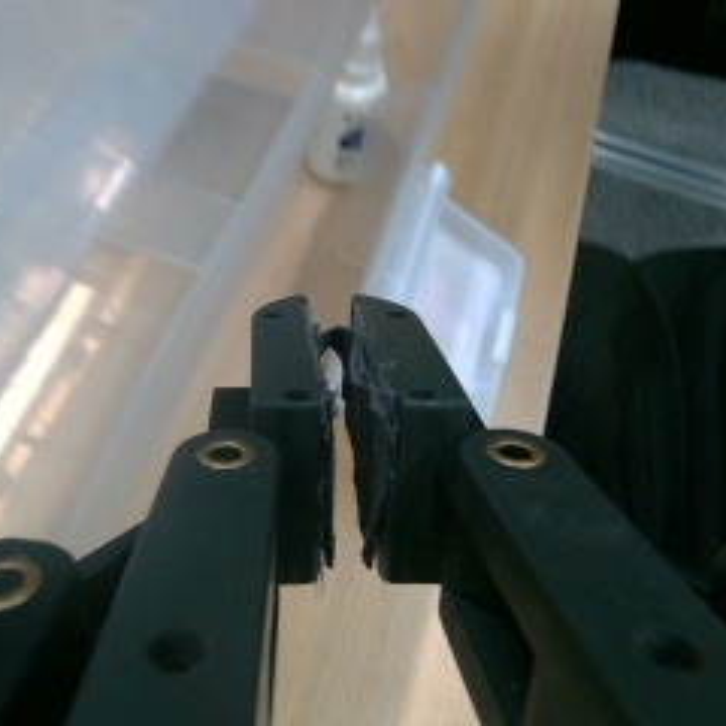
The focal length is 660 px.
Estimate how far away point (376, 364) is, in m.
0.091
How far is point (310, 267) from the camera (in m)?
0.301
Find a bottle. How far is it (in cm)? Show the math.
Pixel: (340, 143)
Endpoints: (325, 180), (380, 52)
Size in the image = √((380 - 325)² + (180 - 52)²) = 139 px
Real size ≈ 6.3 cm
Depth = focal length × real size / size in the image = 660 × 6.3 / 139 = 29.9 cm
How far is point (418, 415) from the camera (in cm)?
7.9
